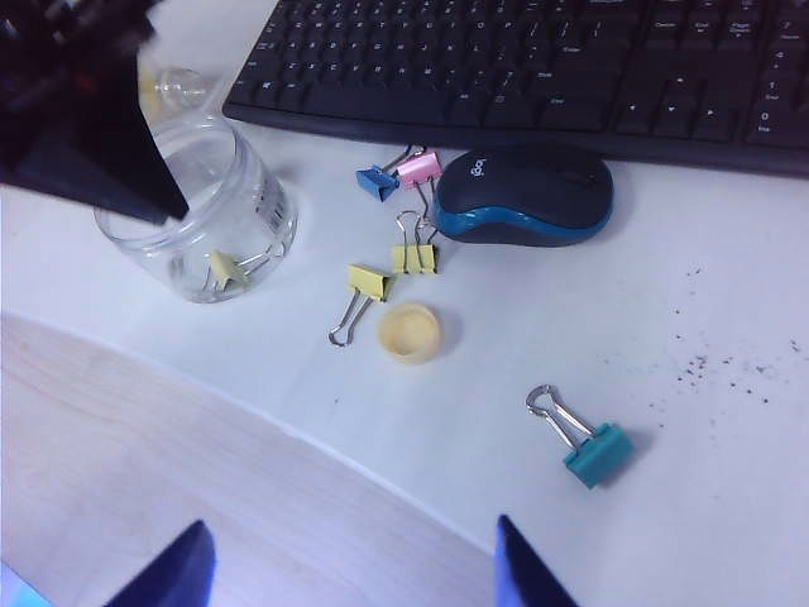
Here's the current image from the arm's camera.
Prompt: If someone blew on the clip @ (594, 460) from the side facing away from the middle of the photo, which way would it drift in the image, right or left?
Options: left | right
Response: left

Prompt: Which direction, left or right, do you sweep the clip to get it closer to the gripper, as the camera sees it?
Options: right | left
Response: left

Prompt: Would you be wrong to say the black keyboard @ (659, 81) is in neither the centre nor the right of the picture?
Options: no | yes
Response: yes

